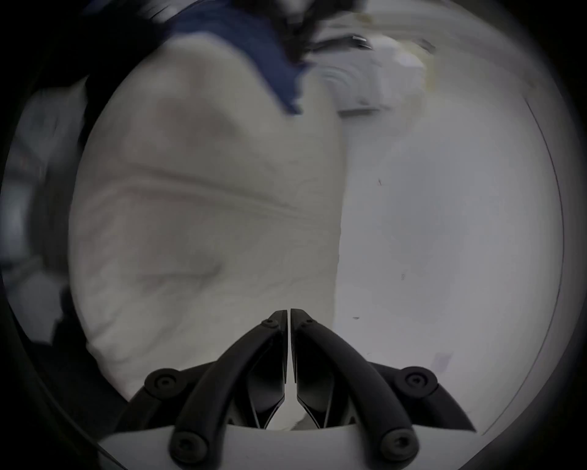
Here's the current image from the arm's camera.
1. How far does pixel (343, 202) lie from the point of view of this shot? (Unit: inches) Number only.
32.1
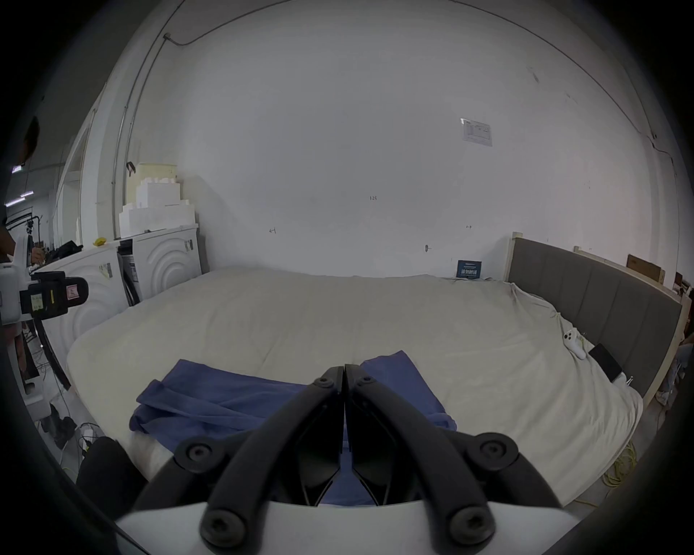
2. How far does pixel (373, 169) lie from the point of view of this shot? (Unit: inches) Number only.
43.5
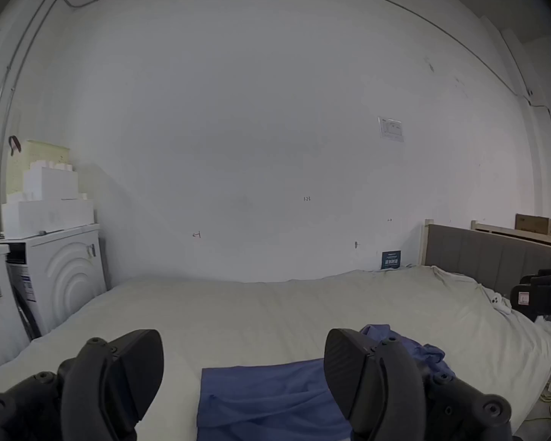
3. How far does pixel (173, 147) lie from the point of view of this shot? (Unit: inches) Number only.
44.4
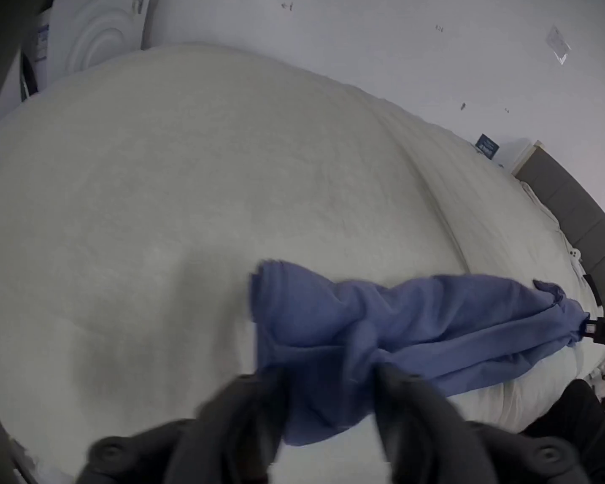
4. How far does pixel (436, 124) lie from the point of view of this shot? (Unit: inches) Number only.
41.3
